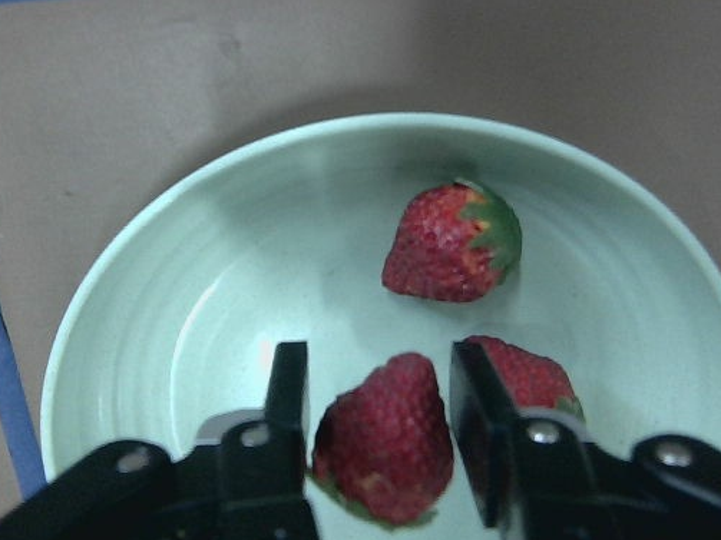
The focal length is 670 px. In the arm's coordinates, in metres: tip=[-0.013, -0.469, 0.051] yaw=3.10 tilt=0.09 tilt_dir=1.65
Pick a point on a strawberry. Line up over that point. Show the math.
Strawberry: pixel (382, 449)
Where the gripper would land: (382, 386)
Gap right in the picture ≈ -0.001 m
Gap up in the picture ≈ -0.009 m
Picture right, in the arm's axes = (cos(yaw), sin(yaw)) = (cos(3.10), sin(3.10)) = (-0.999, 0.042)
Picture up, in the arm's axes = (-sin(yaw), cos(yaw)) = (-0.042, -0.999)
Move = gap right * picture right + gap up * picture up = -0.001 * (-0.999, 0.042) + (-0.009) * (-0.042, -0.999) = (0.001, 0.009) m
Goal = tip + move = (-0.013, -0.469) + (0.001, 0.009) = (-0.012, -0.460) m
Distance to move = sqrt(0.001^2 + 0.009^2) = 0.009 m
Lined up before the move (within 0.02 m)? 0.009 < 0.02, so yes
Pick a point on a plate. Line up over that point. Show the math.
Plate: pixel (263, 248)
Where the gripper would land: (382, 386)
Gap right in the picture ≈ -0.031 m
Gap up in the picture ≈ 0.023 m
Picture right, in the arm's axes = (cos(yaw), sin(yaw)) = (cos(3.10), sin(3.10)) = (-0.999, 0.042)
Picture up, in the arm's axes = (-sin(yaw), cos(yaw)) = (-0.042, -0.999)
Move = gap right * picture right + gap up * picture up = -0.031 * (-0.999, 0.042) + 0.023 * (-0.042, -0.999) = (0.030, -0.024) m
Goal = tip + move = (-0.013, -0.469) + (0.030, -0.024) = (0.017, -0.493) m
Distance to move = sqrt(0.030^2 + (-0.024)^2) = 0.038 m
Lined up before the move (within 0.02 m)? 0.038 >= 0.02, so no
